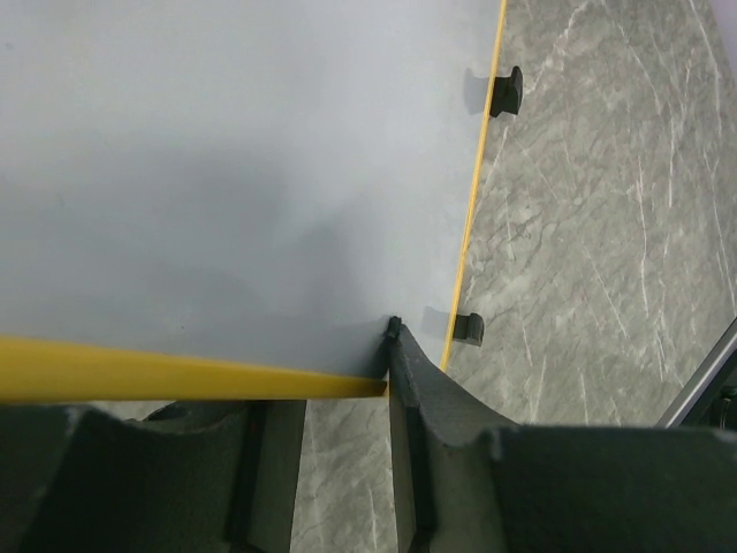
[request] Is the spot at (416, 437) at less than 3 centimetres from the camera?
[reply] No.
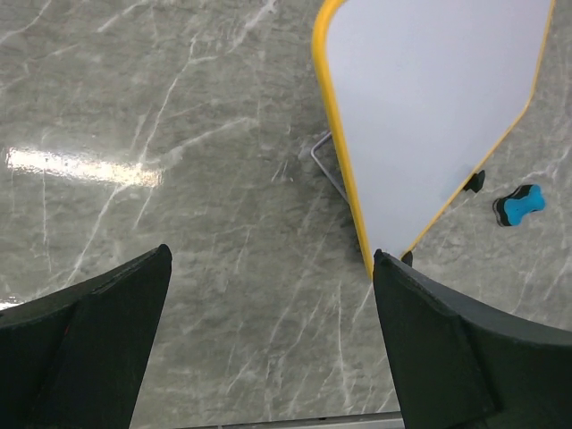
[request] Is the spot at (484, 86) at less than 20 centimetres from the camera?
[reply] No.
